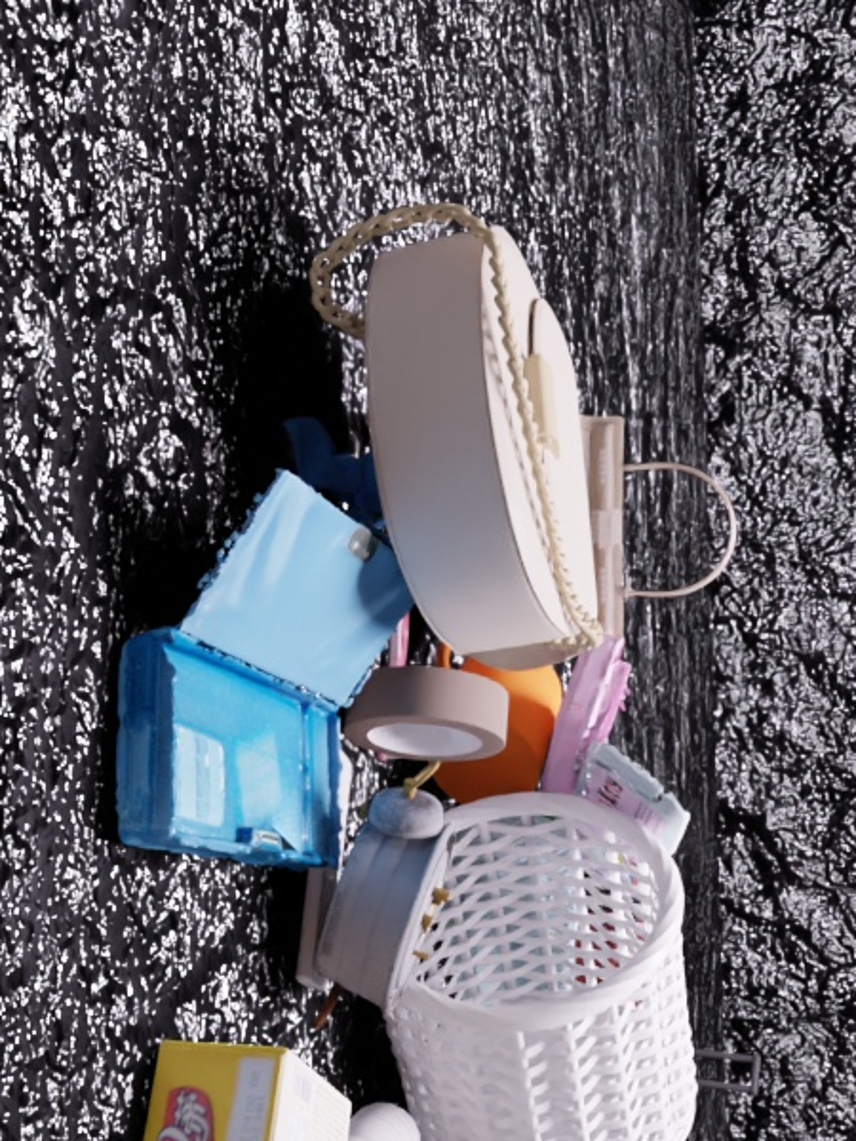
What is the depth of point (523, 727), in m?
1.17
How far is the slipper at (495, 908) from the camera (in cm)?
123.3
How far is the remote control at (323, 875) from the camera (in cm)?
95.5
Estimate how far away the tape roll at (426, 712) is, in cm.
101.1
